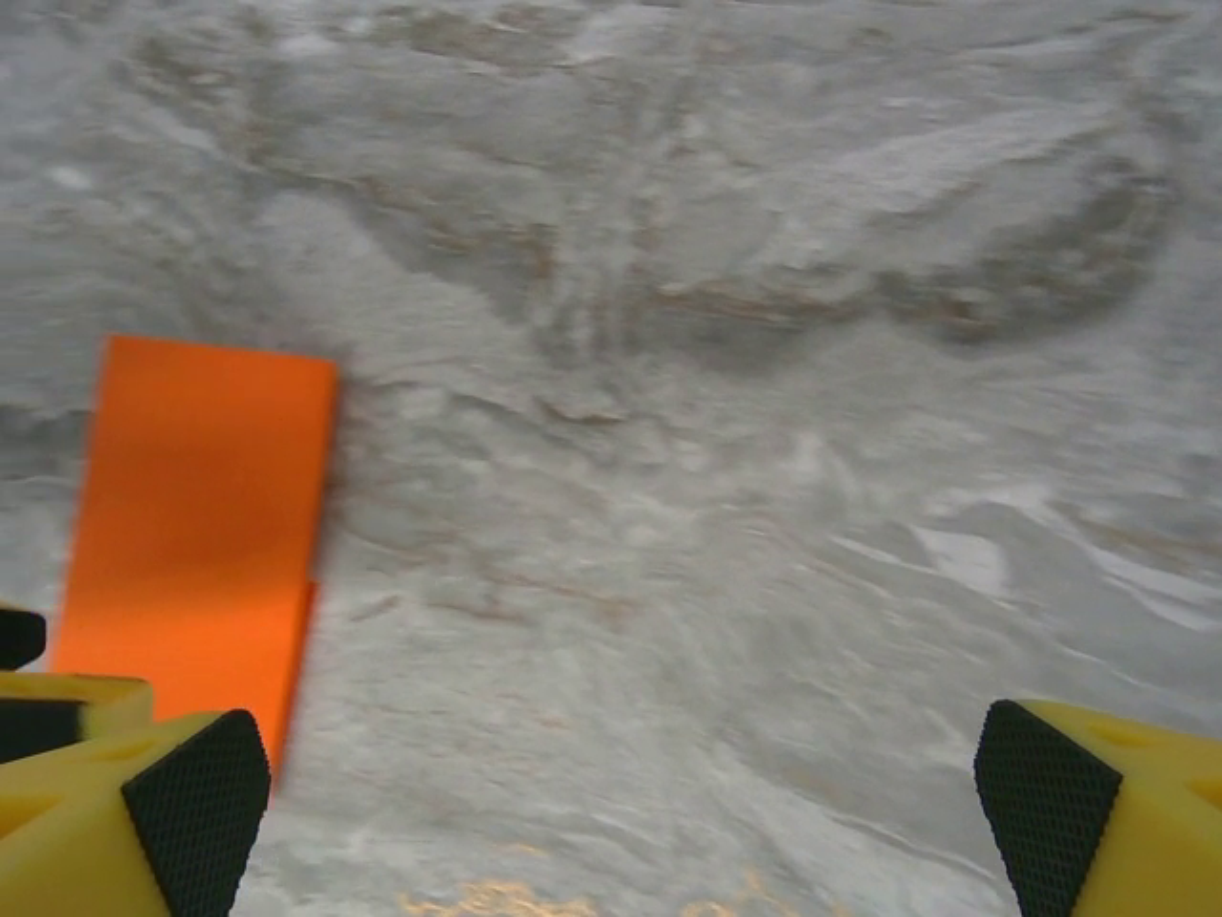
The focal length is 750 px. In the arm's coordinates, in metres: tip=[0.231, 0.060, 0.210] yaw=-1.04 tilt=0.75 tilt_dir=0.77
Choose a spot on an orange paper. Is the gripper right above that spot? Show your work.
Orange paper: pixel (188, 593)
Going straight down, the gripper lands at: (734, 694)
Gap right in the image ≈ -0.230 m
Gap up in the image ≈ 0.045 m
Image right, in the arm's axes = (cos(yaw), sin(yaw)) = (cos(-1.04), sin(-1.04)) = (0.506, -0.862)
Image up, in the arm's axes = (-sin(yaw), cos(yaw)) = (0.862, 0.506)
Move = gap right * image right + gap up * image up = -0.230 * (0.506, -0.862) + 0.045 * (0.862, 0.506) = (-0.078, 0.221) m
Goal = tip + move = (0.231, 0.060) + (-0.078, 0.221) = (0.153, 0.281) m
Distance to move = sqrt((-0.078)^2 + 0.221^2) = 0.234 m
Lined up (within 0.02 m)? 0.234 >= 0.02, so no
